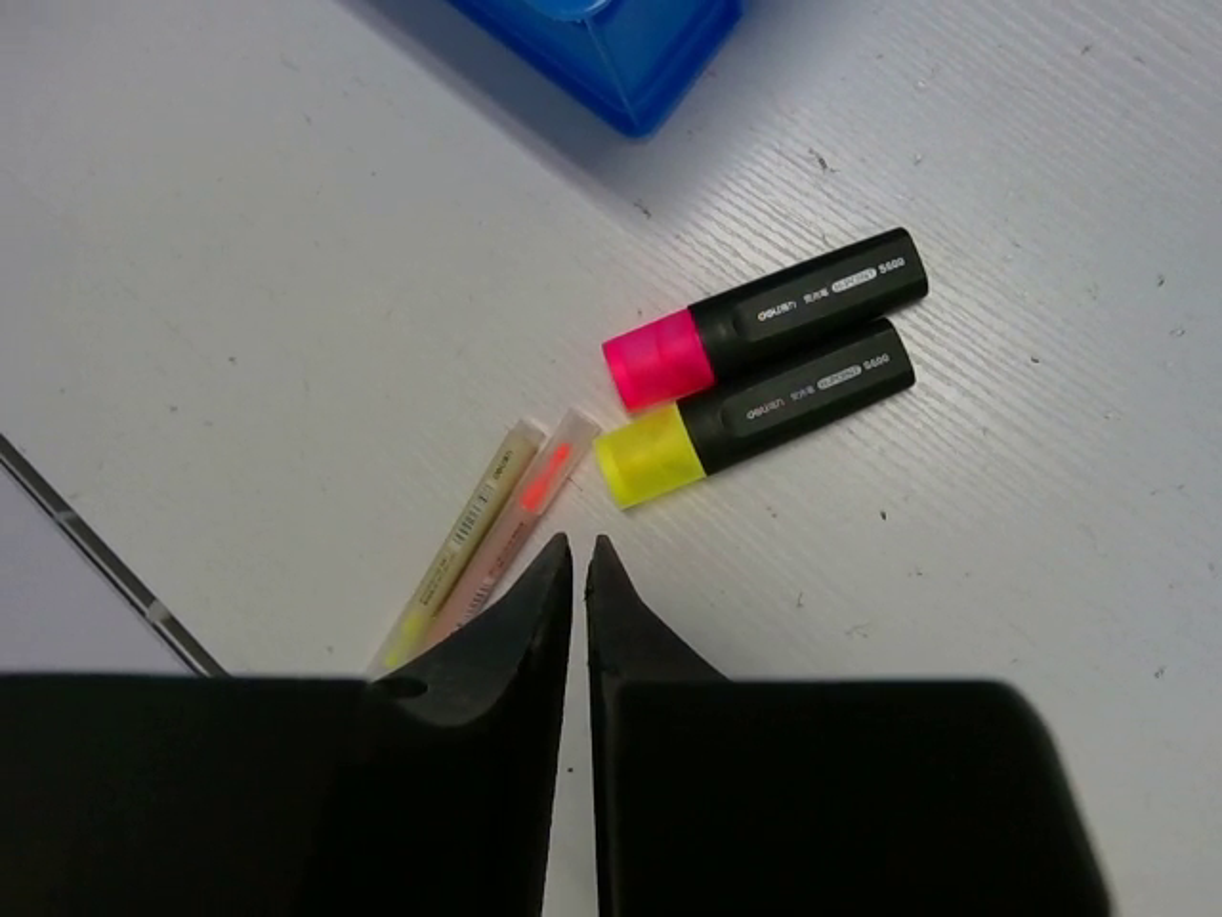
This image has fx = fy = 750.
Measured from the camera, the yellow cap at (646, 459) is ten inches away.
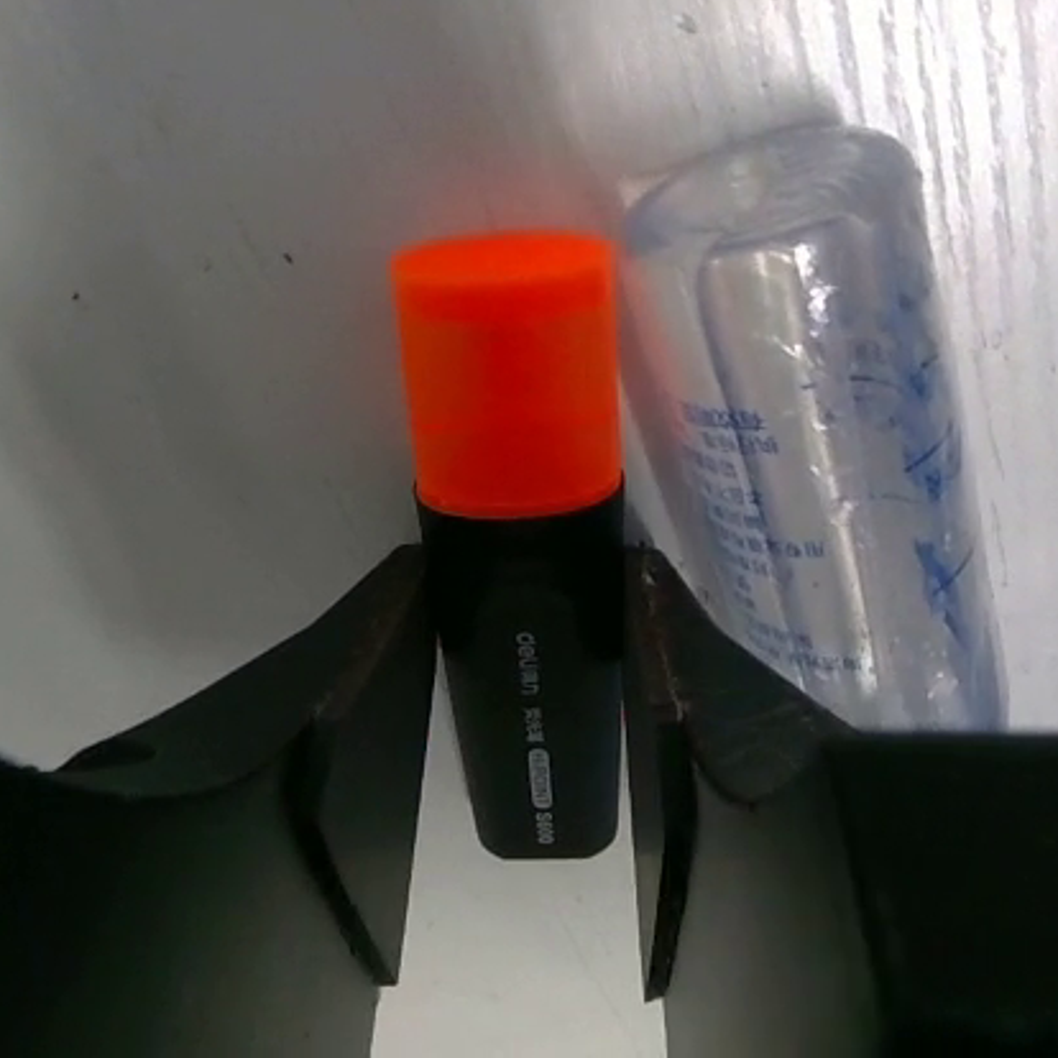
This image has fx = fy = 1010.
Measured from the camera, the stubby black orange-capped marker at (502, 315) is four inches away.
